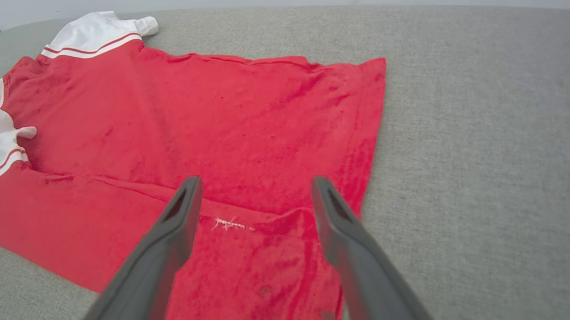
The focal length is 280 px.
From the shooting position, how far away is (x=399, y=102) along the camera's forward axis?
23.2cm

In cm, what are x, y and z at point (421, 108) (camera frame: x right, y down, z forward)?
(10.5, -4.0, 22.7)

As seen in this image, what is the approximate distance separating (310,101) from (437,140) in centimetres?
9.8

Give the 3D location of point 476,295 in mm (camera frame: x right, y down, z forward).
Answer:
(103, 73, 155)

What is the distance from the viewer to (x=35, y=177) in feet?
0.706

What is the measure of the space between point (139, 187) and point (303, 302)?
14.8 cm

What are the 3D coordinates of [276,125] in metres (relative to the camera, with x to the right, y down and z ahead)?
(-0.008, -0.028, 0.227)

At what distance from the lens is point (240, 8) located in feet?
1.243

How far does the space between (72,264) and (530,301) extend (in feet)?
0.943

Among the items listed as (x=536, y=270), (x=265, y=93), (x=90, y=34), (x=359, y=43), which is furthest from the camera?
(x=90, y=34)

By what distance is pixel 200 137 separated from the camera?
0.750 ft

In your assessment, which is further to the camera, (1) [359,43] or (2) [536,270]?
(1) [359,43]

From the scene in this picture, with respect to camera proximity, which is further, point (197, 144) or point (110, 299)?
point (197, 144)

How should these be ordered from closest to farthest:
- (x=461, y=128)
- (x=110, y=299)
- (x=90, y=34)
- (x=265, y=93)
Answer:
(x=110, y=299) < (x=461, y=128) < (x=265, y=93) < (x=90, y=34)

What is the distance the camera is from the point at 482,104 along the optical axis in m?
0.225

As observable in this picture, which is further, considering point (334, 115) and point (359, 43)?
point (359, 43)

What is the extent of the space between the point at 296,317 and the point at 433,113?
17.7 centimetres

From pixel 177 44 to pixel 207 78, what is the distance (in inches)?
3.83

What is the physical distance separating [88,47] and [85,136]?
0.167 meters

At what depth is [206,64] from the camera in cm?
28.6

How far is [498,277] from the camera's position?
15.8 centimetres

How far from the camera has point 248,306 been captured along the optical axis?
0.154m

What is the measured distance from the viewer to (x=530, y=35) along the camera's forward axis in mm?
274
